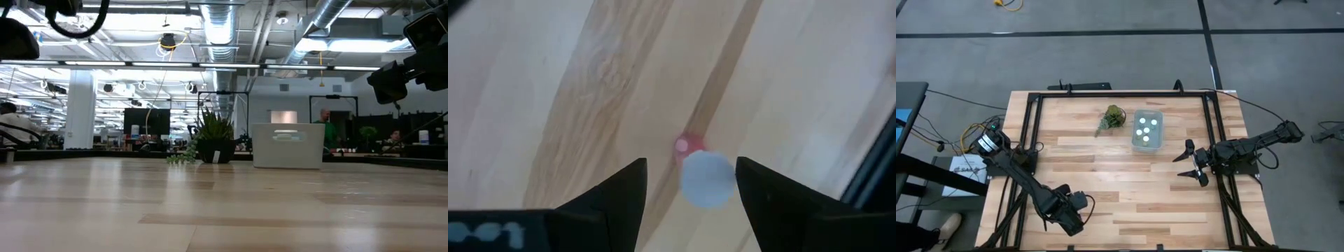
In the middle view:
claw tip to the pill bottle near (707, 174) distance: 0.3 inches
